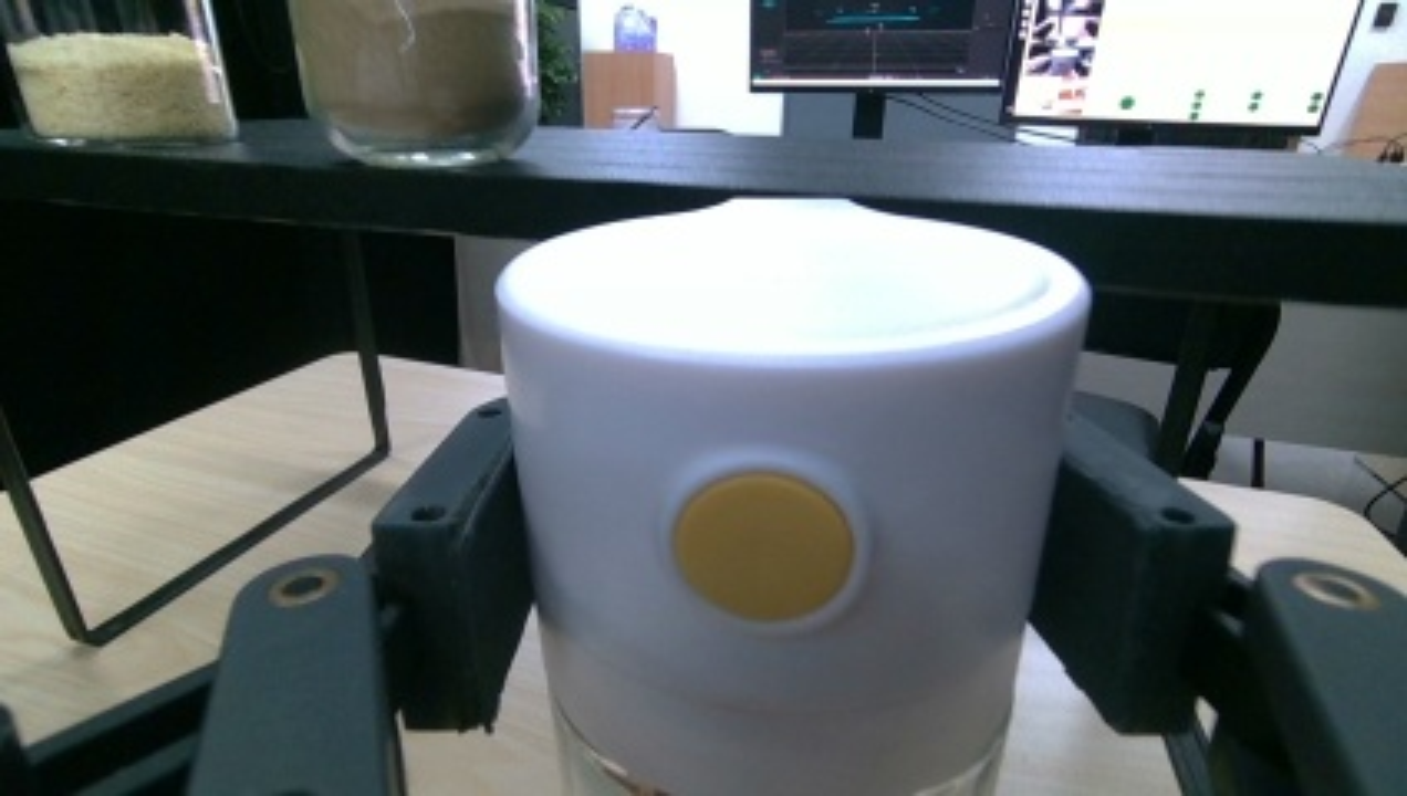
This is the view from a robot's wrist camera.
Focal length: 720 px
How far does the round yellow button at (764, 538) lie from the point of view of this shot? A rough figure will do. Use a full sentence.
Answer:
The z-distance from the camera to the round yellow button at (764, 538) is 6 centimeters.
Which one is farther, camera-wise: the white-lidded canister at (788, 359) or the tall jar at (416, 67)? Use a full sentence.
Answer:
Measured from the camera, the farther of the white-lidded canister at (788, 359) and the tall jar at (416, 67) is the tall jar.
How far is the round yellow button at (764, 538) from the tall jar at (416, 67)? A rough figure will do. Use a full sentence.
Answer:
The straight-line distance between the round yellow button at (764, 538) and the tall jar at (416, 67) is 16 centimeters.
